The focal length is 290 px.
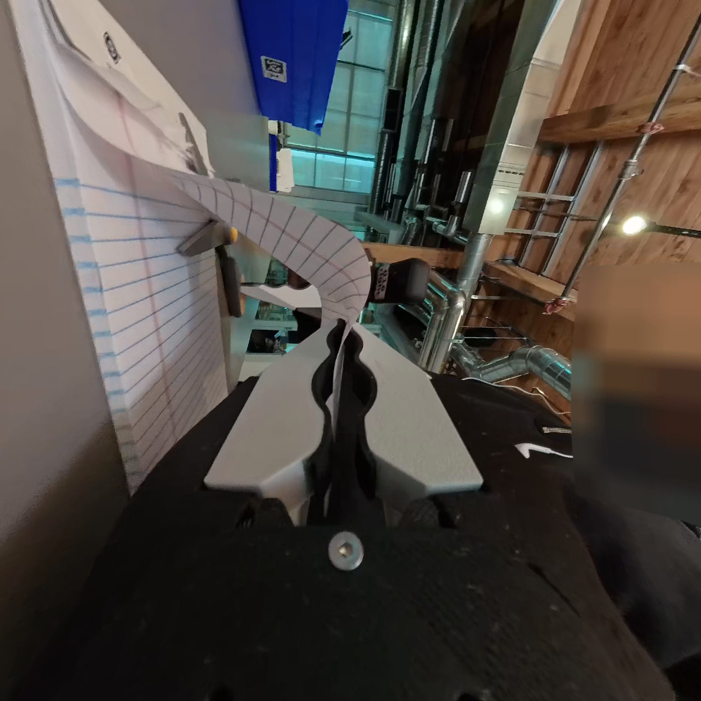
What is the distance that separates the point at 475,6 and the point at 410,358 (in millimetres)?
4466

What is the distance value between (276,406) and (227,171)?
24.5 centimetres

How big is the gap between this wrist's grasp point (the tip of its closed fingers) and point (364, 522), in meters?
0.17

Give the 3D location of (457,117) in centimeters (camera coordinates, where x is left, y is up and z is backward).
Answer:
(-151.2, 328.3, -414.9)

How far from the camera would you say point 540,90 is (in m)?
2.18

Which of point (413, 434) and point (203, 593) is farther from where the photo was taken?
point (413, 434)

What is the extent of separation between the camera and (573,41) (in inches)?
96.84

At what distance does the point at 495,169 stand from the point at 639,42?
1224mm

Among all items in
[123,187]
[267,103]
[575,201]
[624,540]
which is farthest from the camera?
[575,201]

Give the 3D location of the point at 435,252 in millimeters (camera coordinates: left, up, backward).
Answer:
(-930, 1083, -3237)

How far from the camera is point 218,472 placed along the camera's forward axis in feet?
0.22

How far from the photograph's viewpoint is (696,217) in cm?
184.3

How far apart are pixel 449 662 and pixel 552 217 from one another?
368.1cm

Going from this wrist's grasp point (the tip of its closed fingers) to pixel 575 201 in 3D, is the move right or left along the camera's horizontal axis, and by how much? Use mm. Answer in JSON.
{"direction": "right", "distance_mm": 1976}

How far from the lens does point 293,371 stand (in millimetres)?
98

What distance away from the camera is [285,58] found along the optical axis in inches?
13.91

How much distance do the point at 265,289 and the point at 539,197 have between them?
332.3 cm

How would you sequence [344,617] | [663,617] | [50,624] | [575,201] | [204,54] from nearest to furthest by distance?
1. [344,617]
2. [50,624]
3. [204,54]
4. [663,617]
5. [575,201]

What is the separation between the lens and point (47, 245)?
68 mm

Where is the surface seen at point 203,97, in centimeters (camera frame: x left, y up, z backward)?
(9.0, 15.5, -18.0)

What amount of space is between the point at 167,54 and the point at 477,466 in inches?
7.91

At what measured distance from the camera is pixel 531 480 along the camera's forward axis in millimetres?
66

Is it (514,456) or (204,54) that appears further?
(204,54)

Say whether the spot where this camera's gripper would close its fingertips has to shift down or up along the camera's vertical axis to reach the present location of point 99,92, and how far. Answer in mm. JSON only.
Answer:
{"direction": "up", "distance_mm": 57}

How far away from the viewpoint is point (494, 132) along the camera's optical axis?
95.99 inches

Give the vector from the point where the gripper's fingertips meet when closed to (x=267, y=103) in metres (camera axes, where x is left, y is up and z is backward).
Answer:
(0.128, 0.368, -0.303)

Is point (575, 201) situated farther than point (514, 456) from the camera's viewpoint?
Yes
